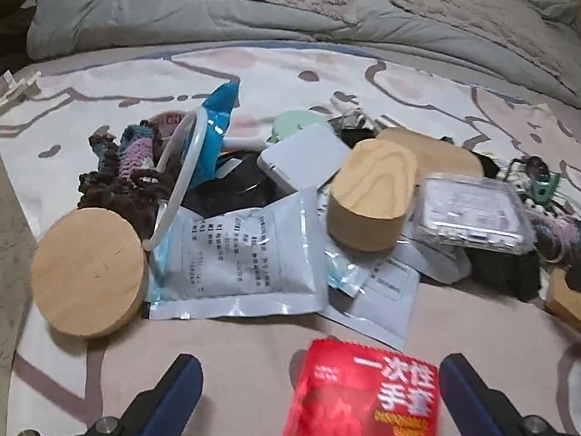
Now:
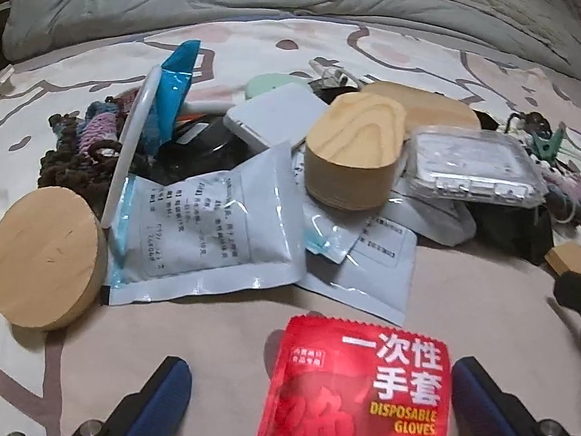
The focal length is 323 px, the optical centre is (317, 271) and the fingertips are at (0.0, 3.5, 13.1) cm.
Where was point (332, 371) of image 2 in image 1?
[345, 385]
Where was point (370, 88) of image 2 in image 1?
[386, 135]
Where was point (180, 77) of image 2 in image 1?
[220, 118]
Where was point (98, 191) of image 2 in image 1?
[142, 217]
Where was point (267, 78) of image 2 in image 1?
[292, 115]
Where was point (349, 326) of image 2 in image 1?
[360, 349]
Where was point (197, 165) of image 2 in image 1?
[232, 200]
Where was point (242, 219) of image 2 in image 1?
[275, 254]
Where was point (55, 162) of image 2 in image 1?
[99, 184]
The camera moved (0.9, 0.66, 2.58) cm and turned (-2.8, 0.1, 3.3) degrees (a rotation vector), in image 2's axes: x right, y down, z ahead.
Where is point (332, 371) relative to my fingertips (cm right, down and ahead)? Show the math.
Same point in image 1: (345, 385)
Lens distortion: too large to triangulate
Depth by eye ≈ 10.4 cm
Right of the camera = (x - centre x) × depth / focal length = (332 - 317) × 10.4 / 323 = 0.5 cm
Down from the camera = (y - centre y) × depth / focal length = (371 - 271) × 10.4 / 323 = 3.2 cm
Offset = (right, down, depth) - fingertips = (0.5, 3.2, 10.4) - (0.0, 3.5, 13.1) = (0.5, -0.3, -2.7) cm
Is that point where the fingertips would close? maybe
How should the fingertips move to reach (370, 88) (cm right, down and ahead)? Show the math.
Same point in image 1: (386, 135)
Lens distortion: too large to triangulate
Depth by eye ≈ 18.9 cm
Right of the camera ≈ 3.5 cm
Down from the camera ≈ -12.2 cm
Offset = (right, down, depth) - fingertips = (3.5, -12.2, 18.9) - (0.0, 3.5, 13.1) = (3.5, -15.7, 5.8) cm
Is that point where the fingertips would close? no
